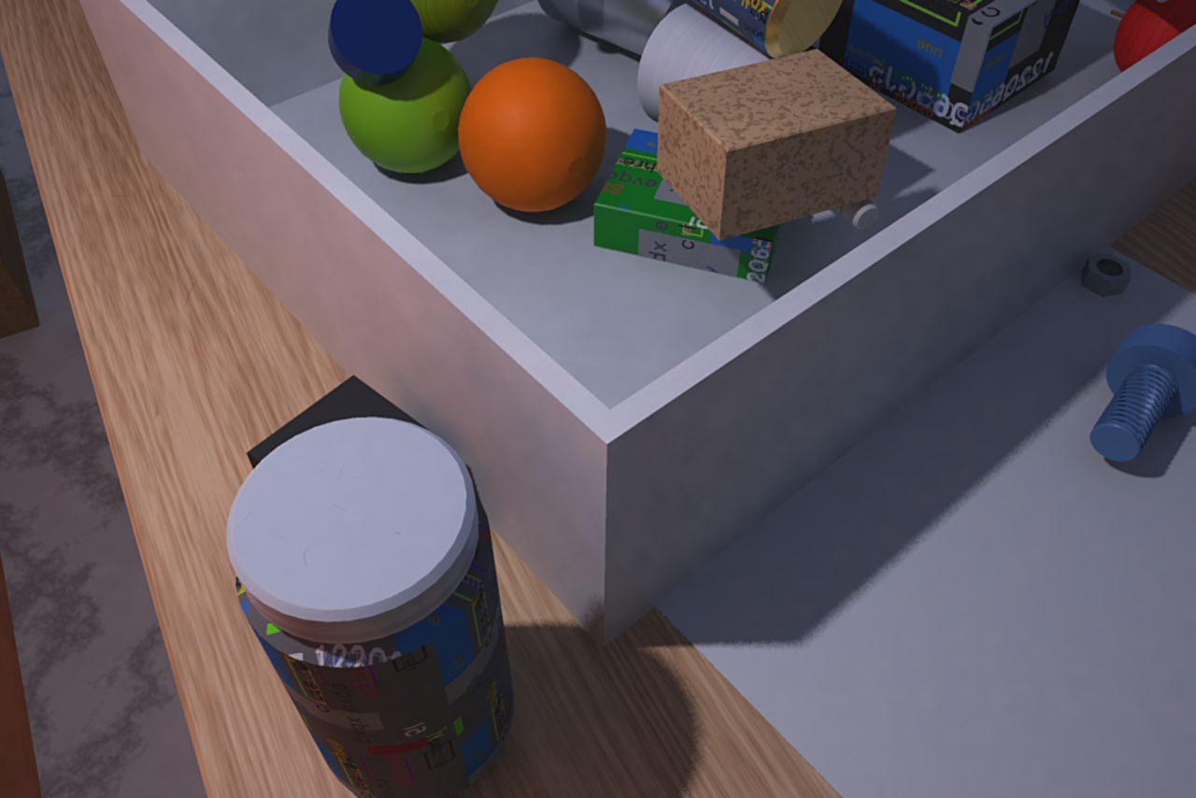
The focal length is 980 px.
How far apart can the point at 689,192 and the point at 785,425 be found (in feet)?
0.36

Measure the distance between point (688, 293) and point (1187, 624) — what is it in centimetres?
24.9

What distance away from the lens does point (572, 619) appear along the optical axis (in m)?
0.37

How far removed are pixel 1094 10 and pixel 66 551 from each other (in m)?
1.17

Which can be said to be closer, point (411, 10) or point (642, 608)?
point (642, 608)

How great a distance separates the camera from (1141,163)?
1.496 feet

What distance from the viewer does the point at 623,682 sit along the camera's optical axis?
34.9 centimetres

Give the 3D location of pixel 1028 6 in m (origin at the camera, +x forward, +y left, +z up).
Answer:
(0.528, -0.232, 0.212)

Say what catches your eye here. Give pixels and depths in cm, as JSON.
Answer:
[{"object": "box", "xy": [772, 141], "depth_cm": 36.1}, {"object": "jar", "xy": [377, 604], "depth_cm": 22.8}]

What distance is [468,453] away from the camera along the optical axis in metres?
0.37

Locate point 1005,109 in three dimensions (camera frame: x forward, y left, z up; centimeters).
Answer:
(58.3, -24.3, 17.2)

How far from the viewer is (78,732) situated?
101.8cm

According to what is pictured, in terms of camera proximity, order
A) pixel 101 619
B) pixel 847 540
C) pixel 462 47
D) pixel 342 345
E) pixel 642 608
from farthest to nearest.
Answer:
1. pixel 101 619
2. pixel 462 47
3. pixel 342 345
4. pixel 847 540
5. pixel 642 608

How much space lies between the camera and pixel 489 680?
288 millimetres

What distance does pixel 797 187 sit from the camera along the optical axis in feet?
1.25

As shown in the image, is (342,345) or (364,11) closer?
(342,345)

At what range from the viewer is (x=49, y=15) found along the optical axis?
65.8 cm

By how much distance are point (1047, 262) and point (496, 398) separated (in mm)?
281
